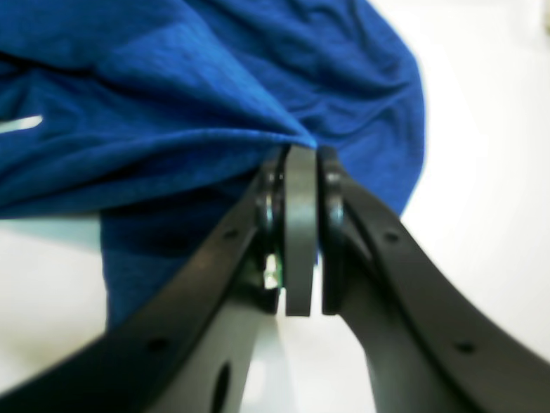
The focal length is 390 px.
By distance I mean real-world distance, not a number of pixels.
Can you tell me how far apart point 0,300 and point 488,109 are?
0.339 metres

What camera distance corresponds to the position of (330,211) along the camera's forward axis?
9.4 cm

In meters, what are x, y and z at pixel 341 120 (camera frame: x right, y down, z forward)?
(0.044, -0.056, 0.250)

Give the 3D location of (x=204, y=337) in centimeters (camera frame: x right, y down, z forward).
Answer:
(-1.1, 2.0, 6.1)

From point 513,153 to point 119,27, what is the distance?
27.7 centimetres

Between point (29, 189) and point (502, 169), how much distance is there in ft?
0.990

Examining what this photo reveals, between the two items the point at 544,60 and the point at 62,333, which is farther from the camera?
the point at 544,60

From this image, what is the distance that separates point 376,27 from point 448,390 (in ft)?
0.830

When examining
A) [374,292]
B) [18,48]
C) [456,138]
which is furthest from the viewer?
[456,138]

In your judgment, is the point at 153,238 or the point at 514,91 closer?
the point at 153,238

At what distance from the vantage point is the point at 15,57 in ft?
0.661

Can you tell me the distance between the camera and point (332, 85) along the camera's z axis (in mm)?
250

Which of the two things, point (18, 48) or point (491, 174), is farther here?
point (491, 174)

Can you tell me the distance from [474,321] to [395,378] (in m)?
0.019

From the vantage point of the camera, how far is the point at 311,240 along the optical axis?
3.81 inches

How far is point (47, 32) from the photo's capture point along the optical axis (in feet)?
0.638

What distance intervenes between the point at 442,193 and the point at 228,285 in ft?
0.770

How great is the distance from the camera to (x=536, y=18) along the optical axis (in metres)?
0.306

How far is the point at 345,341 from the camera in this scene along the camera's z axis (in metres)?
0.240

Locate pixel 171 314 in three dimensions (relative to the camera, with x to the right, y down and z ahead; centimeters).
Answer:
(-1.7, 1.8, 6.5)

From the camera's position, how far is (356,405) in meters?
0.235

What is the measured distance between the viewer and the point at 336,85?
0.250 meters

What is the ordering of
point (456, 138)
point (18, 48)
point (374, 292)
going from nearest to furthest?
1. point (374, 292)
2. point (18, 48)
3. point (456, 138)
